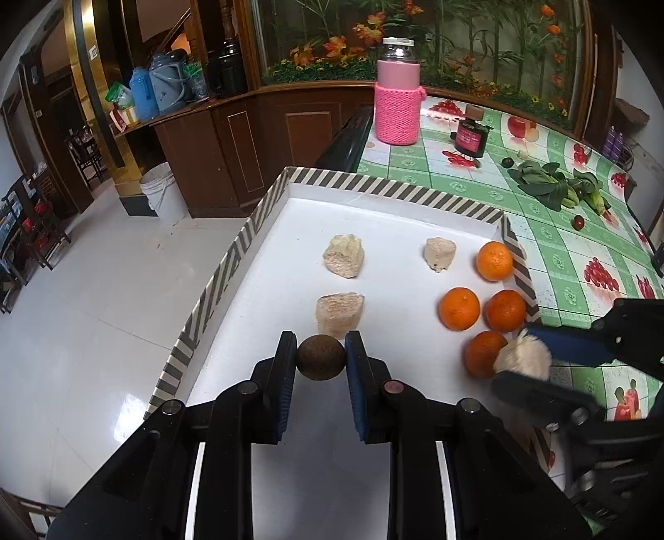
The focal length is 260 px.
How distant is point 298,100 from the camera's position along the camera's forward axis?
102.7cm

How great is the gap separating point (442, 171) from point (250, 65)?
1148 mm

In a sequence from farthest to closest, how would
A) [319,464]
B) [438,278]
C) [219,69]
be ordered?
[219,69], [438,278], [319,464]

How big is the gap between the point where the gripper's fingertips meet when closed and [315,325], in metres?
0.04

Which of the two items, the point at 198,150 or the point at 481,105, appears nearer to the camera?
the point at 481,105

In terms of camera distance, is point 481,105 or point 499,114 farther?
point 481,105

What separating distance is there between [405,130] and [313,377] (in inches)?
15.30

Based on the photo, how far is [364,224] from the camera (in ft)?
0.75

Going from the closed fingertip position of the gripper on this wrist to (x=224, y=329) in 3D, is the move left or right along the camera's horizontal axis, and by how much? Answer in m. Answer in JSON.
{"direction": "left", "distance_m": 0.064}

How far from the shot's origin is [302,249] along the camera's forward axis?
209 millimetres

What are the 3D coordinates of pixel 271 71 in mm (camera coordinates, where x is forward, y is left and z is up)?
(975, 244, 1007)

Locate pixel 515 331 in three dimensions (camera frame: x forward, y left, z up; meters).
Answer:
(0.148, -0.148, -0.044)

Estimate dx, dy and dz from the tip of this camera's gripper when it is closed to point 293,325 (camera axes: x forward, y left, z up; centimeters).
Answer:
(3.8, 1.8, 0.0)

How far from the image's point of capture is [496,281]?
0.591 feet

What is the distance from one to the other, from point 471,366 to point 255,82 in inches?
53.92

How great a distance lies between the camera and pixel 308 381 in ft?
0.47

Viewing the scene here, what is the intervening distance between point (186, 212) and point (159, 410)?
1794mm

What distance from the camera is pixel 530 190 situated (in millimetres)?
276

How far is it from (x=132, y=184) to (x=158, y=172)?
0.30m

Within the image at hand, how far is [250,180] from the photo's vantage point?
4.471ft

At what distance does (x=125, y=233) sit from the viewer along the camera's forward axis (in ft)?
5.21

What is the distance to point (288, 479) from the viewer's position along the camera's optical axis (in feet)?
0.35

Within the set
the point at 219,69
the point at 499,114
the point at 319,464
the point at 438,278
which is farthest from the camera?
the point at 219,69

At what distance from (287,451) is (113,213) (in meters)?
2.76

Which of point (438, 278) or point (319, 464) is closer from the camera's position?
point (319, 464)

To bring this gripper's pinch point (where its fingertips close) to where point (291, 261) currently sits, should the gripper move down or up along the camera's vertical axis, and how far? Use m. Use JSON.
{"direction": "up", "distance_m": 0.043}

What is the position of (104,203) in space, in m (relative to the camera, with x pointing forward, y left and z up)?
(2.088, 2.474, 0.795)
